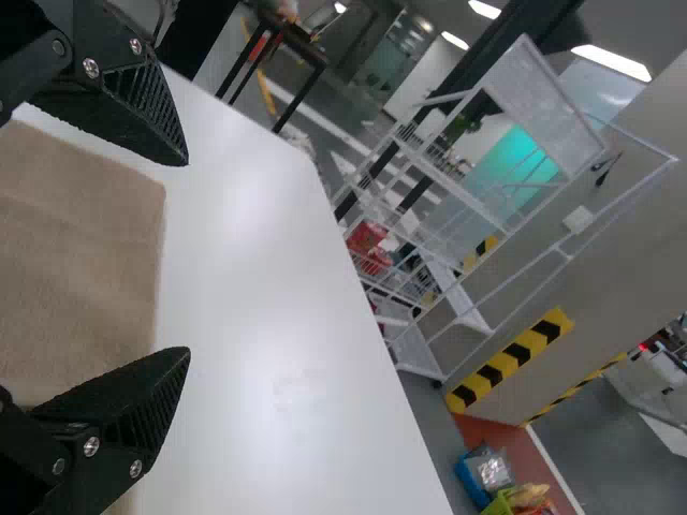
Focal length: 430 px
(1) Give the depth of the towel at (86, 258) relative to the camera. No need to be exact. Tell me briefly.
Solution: About 0.4 m.
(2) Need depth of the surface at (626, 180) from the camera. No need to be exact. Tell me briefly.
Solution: Maybe 2.0 m.
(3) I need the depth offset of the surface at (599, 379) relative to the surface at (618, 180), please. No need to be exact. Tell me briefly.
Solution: It's 3.4 m farther away.
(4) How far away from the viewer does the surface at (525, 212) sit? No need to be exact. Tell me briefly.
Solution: 2.4 m, roughly.
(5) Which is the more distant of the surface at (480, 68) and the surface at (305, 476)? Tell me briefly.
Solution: The more distant is the surface at (480, 68).
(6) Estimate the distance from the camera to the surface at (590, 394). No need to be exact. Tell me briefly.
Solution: Around 4.6 m.
